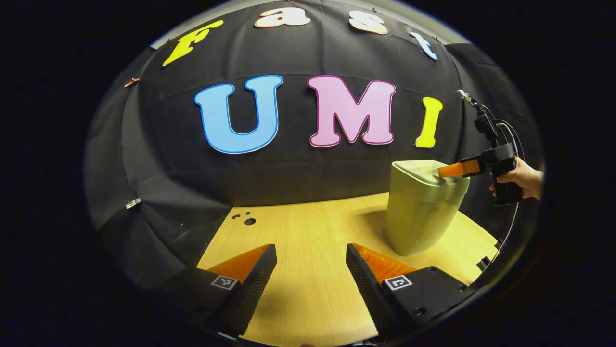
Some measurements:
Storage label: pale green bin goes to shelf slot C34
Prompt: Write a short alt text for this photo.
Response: Two grippers at a wooden table

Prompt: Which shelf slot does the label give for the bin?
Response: The label gives shelf slot C34.

Prompt: Compared with the pale wood-grain desktop at (x=308, y=231), is the spot at pixel (x=393, y=232) closer to the camera? Answer yes or no.
Response: Yes.

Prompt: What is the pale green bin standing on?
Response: The light wooden table

Prompt: Is the spot at pixel (x=288, y=273) nearer the camera than the spot at pixel (x=410, y=79) is? Answer yes or no.
Response: Yes.

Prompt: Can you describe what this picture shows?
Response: A fisheye view shows gripper jaws over a light wooden table with a pale green bin, a hand holding another gripper at the bin, and colourful letters on a black cloth behind.

